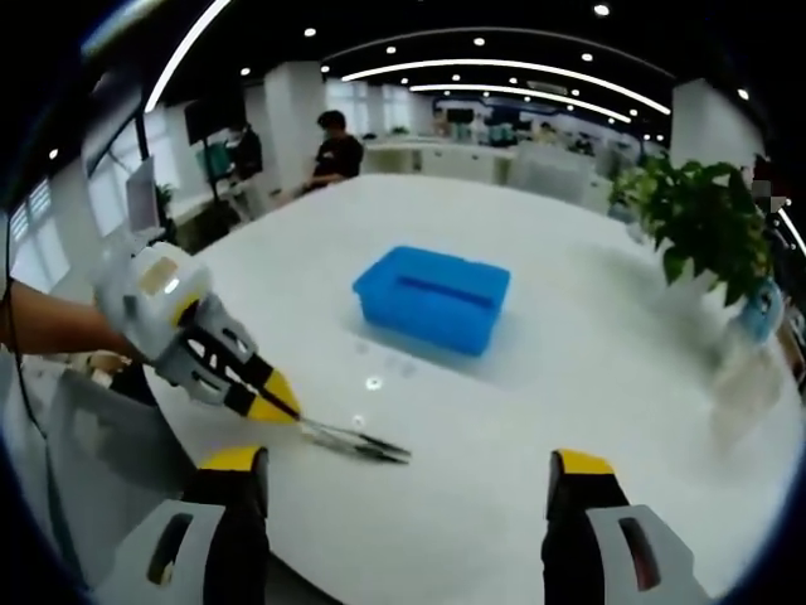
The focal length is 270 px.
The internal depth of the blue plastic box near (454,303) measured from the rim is 2.0 inches.
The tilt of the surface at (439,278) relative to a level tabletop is 77 degrees.
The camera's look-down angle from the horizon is 38 degrees.
